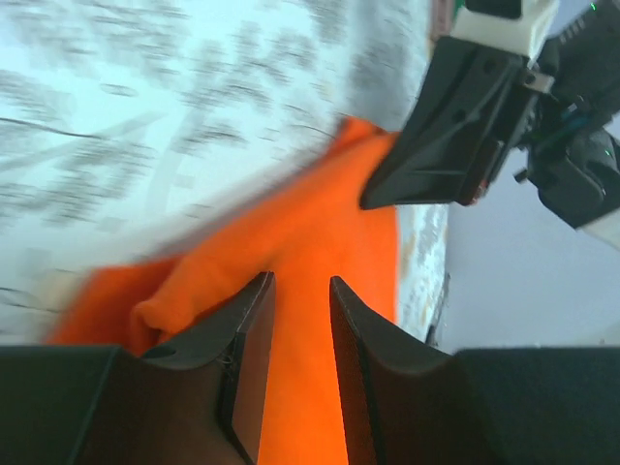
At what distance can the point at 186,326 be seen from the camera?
106 mm

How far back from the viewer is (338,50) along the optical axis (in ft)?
0.734

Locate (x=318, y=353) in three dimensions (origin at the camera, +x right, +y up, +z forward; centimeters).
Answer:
(0.8, -6.1, 19.7)

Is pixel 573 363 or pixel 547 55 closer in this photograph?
pixel 573 363

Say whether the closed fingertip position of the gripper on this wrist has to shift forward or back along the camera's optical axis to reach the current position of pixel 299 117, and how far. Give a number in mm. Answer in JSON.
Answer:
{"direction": "forward", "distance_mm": 41}

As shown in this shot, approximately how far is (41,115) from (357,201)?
17.9 centimetres

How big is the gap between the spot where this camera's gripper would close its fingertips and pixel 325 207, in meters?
0.059

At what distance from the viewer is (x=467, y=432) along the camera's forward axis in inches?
1.24

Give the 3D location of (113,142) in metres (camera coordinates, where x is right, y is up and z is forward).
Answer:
(-0.051, 0.025, 0.102)

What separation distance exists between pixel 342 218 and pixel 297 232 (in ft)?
0.171

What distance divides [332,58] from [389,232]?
0.135 metres

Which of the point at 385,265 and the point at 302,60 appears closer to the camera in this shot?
the point at 302,60

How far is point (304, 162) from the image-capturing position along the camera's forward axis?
0.659ft

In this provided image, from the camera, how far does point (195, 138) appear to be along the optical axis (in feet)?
0.421

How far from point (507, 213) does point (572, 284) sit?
198 mm

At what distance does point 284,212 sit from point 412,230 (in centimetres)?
33.6

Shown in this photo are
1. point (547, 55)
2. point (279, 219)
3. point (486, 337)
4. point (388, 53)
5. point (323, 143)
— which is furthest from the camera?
point (486, 337)

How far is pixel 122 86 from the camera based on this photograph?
0.335 ft

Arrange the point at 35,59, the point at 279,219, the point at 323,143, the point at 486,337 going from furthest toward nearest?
1. the point at 486,337
2. the point at 323,143
3. the point at 279,219
4. the point at 35,59

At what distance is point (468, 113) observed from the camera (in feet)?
0.771

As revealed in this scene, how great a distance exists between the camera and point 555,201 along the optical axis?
0.317 metres

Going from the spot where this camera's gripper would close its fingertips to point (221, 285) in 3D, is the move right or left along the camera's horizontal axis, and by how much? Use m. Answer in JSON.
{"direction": "left", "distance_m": 0.025}

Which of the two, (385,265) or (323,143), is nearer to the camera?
(323,143)

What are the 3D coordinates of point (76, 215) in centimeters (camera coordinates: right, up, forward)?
(-5.7, 0.5, 9.5)

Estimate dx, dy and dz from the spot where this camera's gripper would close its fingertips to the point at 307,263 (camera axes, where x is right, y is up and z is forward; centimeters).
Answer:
(0.4, 0.5, 3.7)

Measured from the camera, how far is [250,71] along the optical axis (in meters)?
0.151

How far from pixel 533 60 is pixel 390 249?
0.526ft
